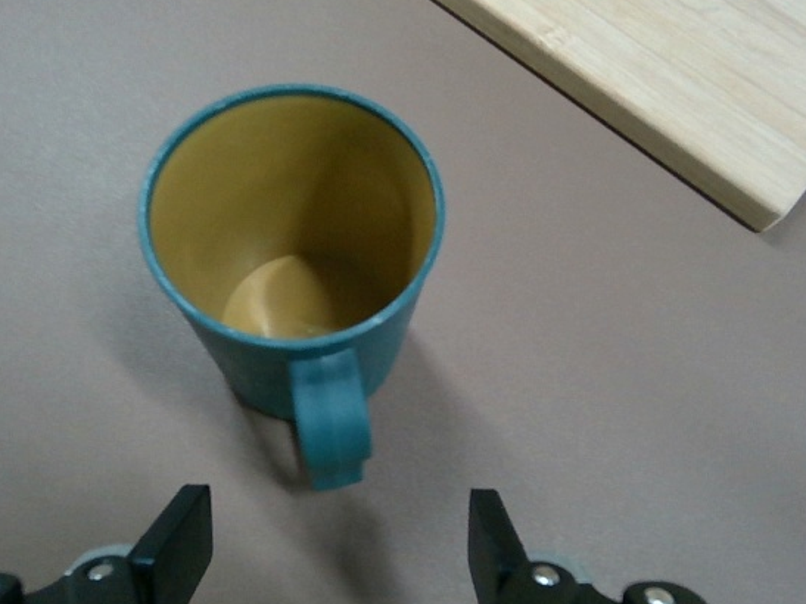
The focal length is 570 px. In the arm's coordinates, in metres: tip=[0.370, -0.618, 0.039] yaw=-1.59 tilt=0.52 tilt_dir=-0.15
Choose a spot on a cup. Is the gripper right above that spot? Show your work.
Cup: at (291, 234)
Where the gripper would land: (339, 539)
Gap right in the picture ≈ -0.020 m
Gap up in the picture ≈ 0.119 m
Picture right, in the arm's axes = (cos(yaw), sin(yaw)) = (cos(-1.59), sin(-1.59)) = (-0.019, -1.000)
Picture up, in the arm's axes = (-sin(yaw), cos(yaw)) = (1.000, -0.019)
Move = gap right × picture right + gap up × picture up = -0.020 × (-0.019, -1.000) + 0.119 × (1.000, -0.019) = (0.119, 0.018) m
New position = tip + move = (0.370, -0.618) + (0.119, 0.018) = (0.489, -0.600) m
Length of the move = √(0.119² + 0.018²) = 0.120 m
Lined up (within 0.02 m)? 0.120 ≥ 0.02, so no
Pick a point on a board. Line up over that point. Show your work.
Board: at (668, 58)
Where the gripper would land: (339, 539)
Gap right in the picture ≈ 0.174 m
Gap up in the picture ≈ 0.234 m
Picture right, in the arm's axes = (cos(yaw), sin(yaw)) = (cos(-1.59), sin(-1.59)) = (-0.019, -1.000)
Picture up, in the arm's axes = (-sin(yaw), cos(yaw)) = (1.000, -0.019)
Move = gap right × picture right + gap up × picture up = 0.174 × (-0.019, -1.000) + 0.234 × (1.000, -0.019) = (0.231, -0.178) m
New position = tip + move = (0.370, -0.618) + (0.231, -0.178) = (0.601, -0.796) m
Length of the move = √(0.231² + (-0.178)²) = 0.292 m
Lined up already (within 0.02 m)? 0.292 ≥ 0.02, so no
